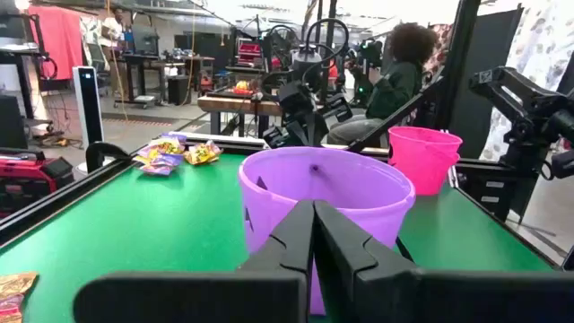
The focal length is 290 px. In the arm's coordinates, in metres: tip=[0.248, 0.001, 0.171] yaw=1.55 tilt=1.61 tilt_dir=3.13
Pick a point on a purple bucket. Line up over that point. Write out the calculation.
Purple bucket: at (303, 173)
Spot straight below the gripper: below the picture
Offset right in the picture ≈ 0.012 m
Offset up in the picture ≈ 0.262 m
Picture right, in the arm's axes = (cos(yaw), sin(yaw)) = (cos(1.55), sin(1.55)) = (0.021, 1.000)
Picture up, in the arm's axes = (-sin(yaw), cos(yaw)) = (-1.000, 0.021)
Move = offset right × picture right + offset up × picture up = 0.012 × (0.021, 1.000) + 0.262 × (-1.000, 0.021) = (-0.262, 0.018) m
Target = tip + move = (0.248, 0.001) + (-0.262, 0.018) = (-0.014, 0.019) m
Distance to move = √((-0.262)² + 0.018²) = 0.263 m
Already lined up (within 0.02 m)? 0.263 ≥ 0.02, so no
